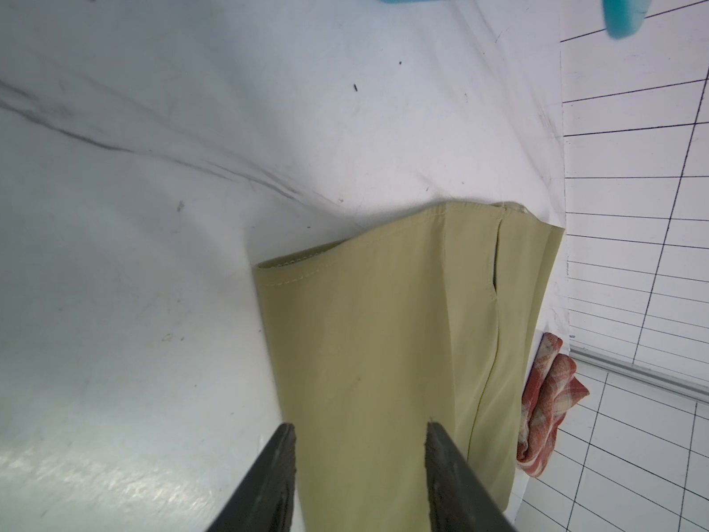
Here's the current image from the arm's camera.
Q1. Taking depth into account, what's the distance between pixel [173, 131] and pixel [180, 141]?
A1. 3 mm

Q2. Given pixel [92, 385] and pixel [476, 354], return the one closer to the camera.
A2. pixel [92, 385]

Q3. Camera-to-pixel [180, 141] range?
A3. 103 mm

Q4. What is the depth value of pixel [48, 343]?
A4. 87 mm

